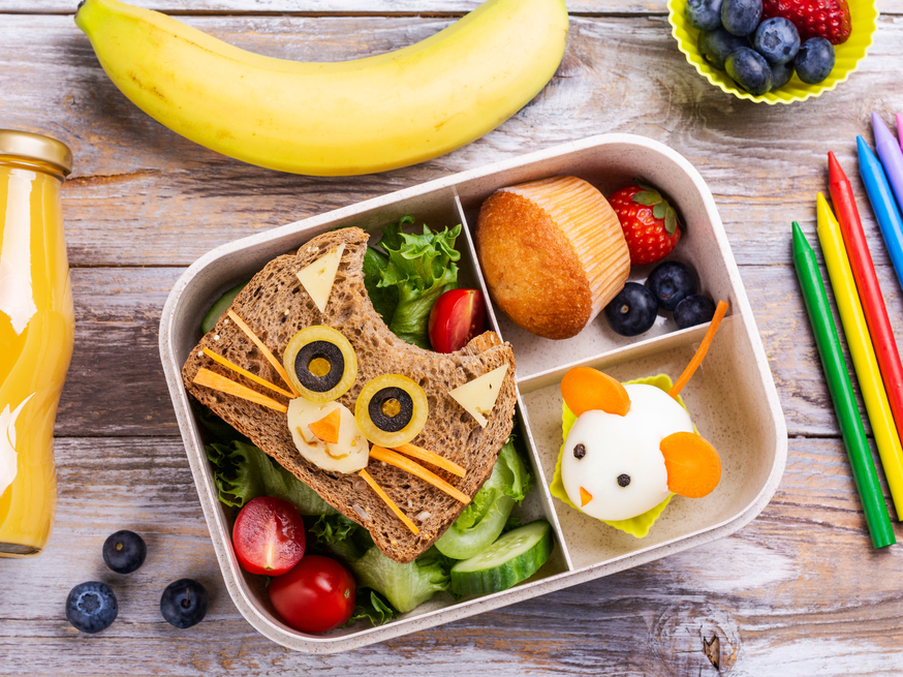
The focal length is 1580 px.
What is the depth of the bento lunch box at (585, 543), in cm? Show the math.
Edges: (194, 473), (752, 307)
Physical size ≈ 19.9 cm
Size in the image = √((752 - 194)² + (473 - 307)²) = 582 px
Depth = focal length · physical size / size in the image = 1580 · 19.9 / 582 = 54.0 cm
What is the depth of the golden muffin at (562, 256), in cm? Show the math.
Edges: (555, 176), (555, 338)
Physical size ≈ 5.5 cm
Size in the image = 338 - 176 = 162 px
Depth = focal length · physical size / size in the image = 1580 · 5.5 / 162 = 53.6 cm
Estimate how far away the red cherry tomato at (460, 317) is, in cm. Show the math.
Edges: (456, 288), (456, 350)
Physical size ≈ 2.1 cm
Size in the image = 350 - 288 = 62 px
Depth = focal length · physical size / size in the image = 1580 · 2.1 / 62 = 53.5 cm
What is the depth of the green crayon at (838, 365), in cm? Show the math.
Edges: (793, 221), (885, 547)
Physical size ≈ 12.1 cm
Size in the image = √((885 - 793)² + (547 - 221)²) = 339 px
Depth = focal length · physical size / size in the image = 1580 · 12.1 / 339 = 56.4 cm
